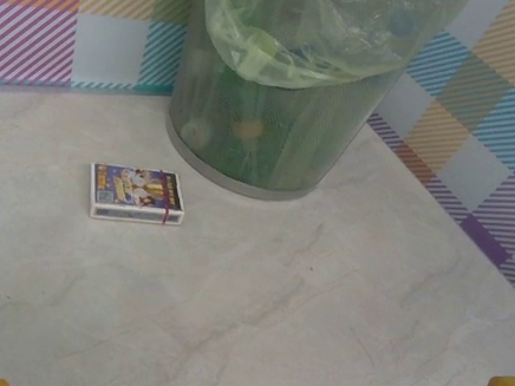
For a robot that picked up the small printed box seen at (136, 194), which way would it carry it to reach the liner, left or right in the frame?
Right.

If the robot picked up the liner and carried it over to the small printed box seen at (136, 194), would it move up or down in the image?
Down.

